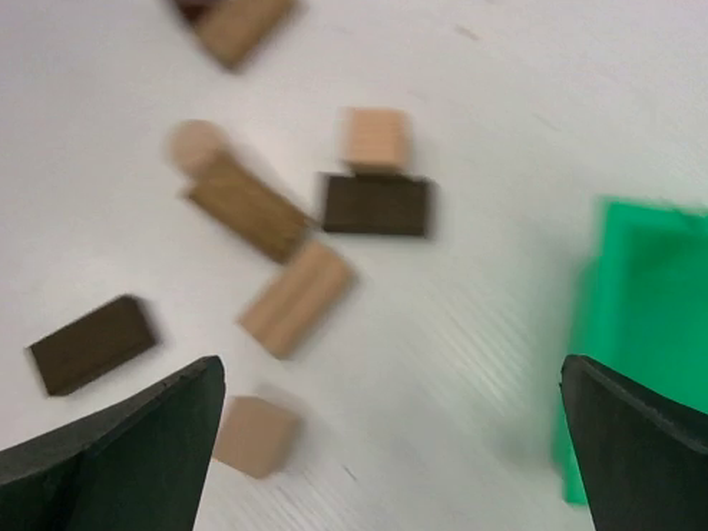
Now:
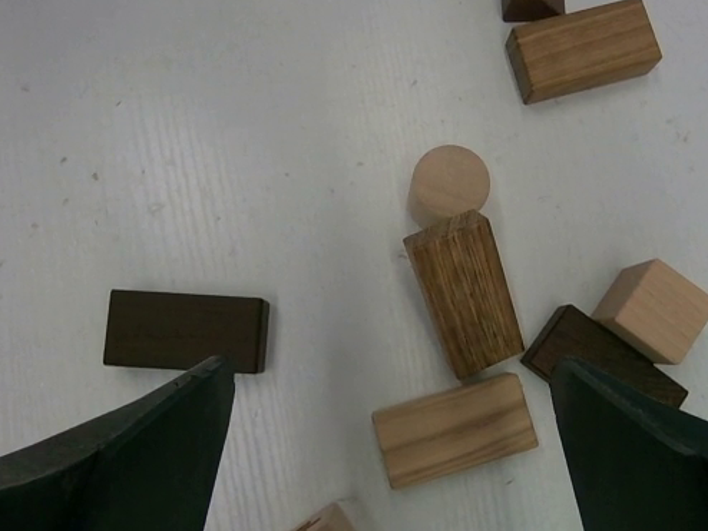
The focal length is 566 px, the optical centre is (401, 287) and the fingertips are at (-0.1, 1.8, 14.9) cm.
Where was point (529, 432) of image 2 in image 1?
[342, 267]
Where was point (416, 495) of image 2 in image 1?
[304, 357]
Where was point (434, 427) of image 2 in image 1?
[280, 301]
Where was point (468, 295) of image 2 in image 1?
[243, 204]
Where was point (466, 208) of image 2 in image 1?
[206, 150]
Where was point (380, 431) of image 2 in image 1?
[247, 327]
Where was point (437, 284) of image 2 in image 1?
[217, 208]
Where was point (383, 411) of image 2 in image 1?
[240, 314]
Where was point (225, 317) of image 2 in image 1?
[108, 319]
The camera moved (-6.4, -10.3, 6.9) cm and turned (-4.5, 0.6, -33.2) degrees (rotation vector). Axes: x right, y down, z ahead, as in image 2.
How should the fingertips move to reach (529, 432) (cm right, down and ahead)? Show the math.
In image 1: (342, 267)
Lens distortion: small
Without the rotation = (342, 267) rotated by (4.5, -0.6, 33.2) degrees = (369, 194)
Disparity in y = 194 - 432 = -238 px
Pixels from centre = 194 - 287 = -93 px
Depth = (focal length * move down - pixels from centre * move ahead) / disparity = (566 * (-10.3) - (-93) * 6.9) / (-238) = (-5829.8 - (-641.7)) / (-238) = -5188.1 / (-238) = 21.8 cm
Right of the camera = (x - centre x) * depth / focal length = (529 - 401) * 21.8 / 566 = 4.9 cm
Down from the camera = (y - centre y) * depth / focal length = (432 - 287) * 21.8 / 566 = 5.6 cm
From the fingertips = (right, down, depth) - fingertips = (4.9, 5.6, 21.8) - (-0.1, 1.8, 14.9) = (5.0, 3.8, 6.9) cm
If I closed now, would that point be between the fingertips? no
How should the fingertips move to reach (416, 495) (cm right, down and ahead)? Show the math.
In image 1: (304, 357)
Lens distortion: small
Without the rotation = (304, 357) rotated by (4.5, -0.6, 33.2) degrees = (288, 249)
Disparity in y = 249 - 495 = -246 px
Pixels from centre = 249 - 287 = -38 px
Depth = (focal length * move down - pixels from centre * move ahead) / disparity = (566 * (-10.3) - (-38) * 6.9) / (-246) = (-5829.8 - (-262.2)) / (-246) = -5567.6 / (-246) = 22.6 cm
Right of the camera = (x - centre x) * depth / focal length = (416 - 401) * 22.6 / 566 = 0.6 cm
Down from the camera = (y - centre y) * depth / focal length = (495 - 287) * 22.6 / 566 = 8.3 cm
From the fingertips = (right, down, depth) - fingertips = (0.6, 8.3, 22.6) - (-0.1, 1.8, 14.9) = (0.7, 6.5, 7.7) cm
If I closed now, would that point be between the fingertips? no
